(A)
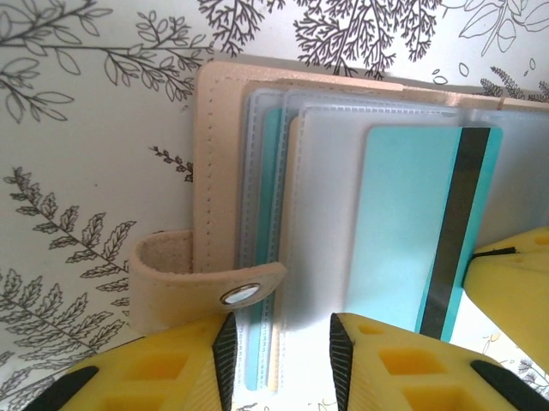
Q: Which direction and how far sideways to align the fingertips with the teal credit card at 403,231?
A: Right 38mm
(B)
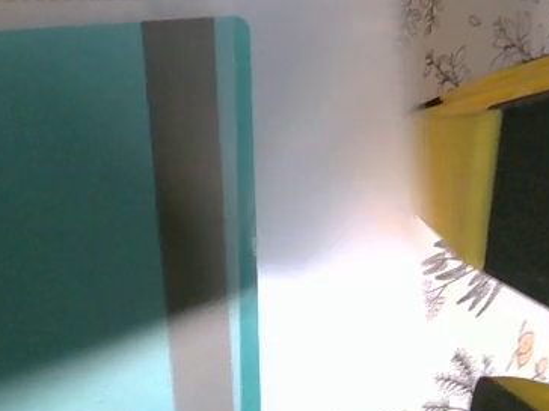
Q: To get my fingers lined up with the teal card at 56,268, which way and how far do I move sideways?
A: Left 28mm
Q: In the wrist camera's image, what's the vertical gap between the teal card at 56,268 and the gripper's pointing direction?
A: Up 17mm
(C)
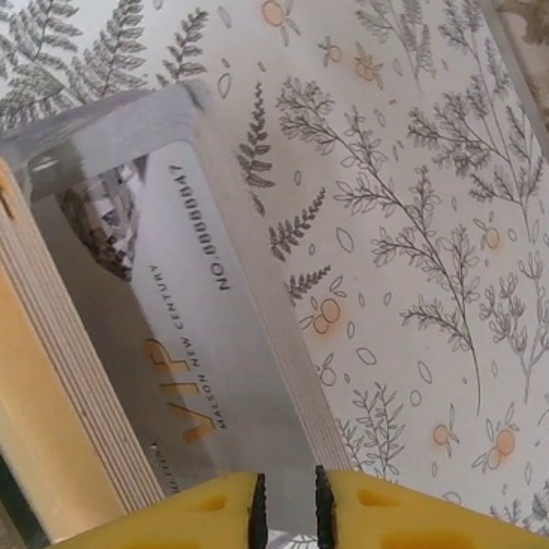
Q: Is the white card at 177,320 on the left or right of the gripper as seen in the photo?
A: Left
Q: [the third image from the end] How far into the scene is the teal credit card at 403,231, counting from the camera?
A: 106mm
